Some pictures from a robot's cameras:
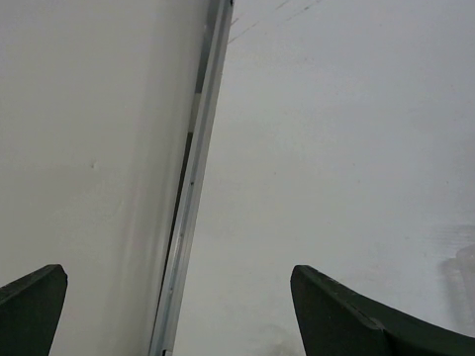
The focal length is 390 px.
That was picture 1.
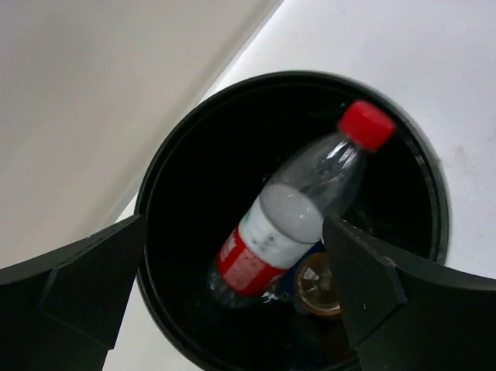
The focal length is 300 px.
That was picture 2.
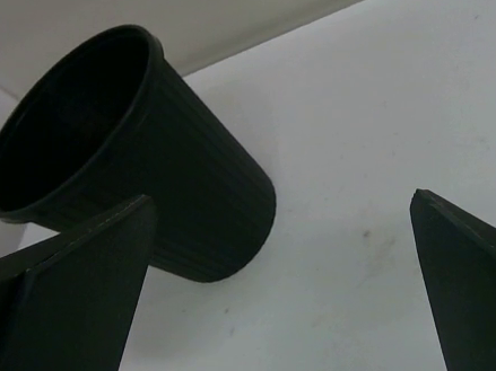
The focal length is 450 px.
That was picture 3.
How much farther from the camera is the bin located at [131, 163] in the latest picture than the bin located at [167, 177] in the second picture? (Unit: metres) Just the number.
0.109

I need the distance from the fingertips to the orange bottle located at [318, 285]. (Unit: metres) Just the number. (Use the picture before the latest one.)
0.188

